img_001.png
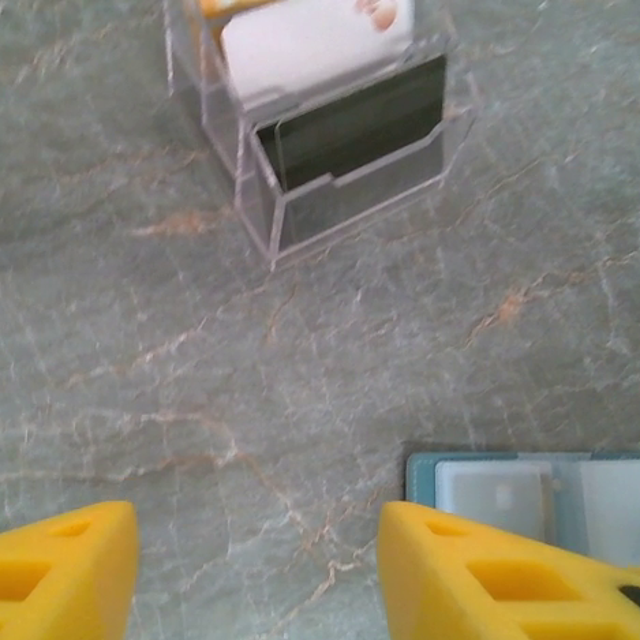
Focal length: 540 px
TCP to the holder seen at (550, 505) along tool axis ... 12cm
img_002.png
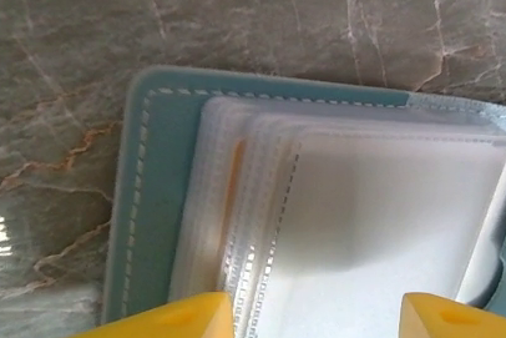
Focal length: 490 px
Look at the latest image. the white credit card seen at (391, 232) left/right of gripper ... right
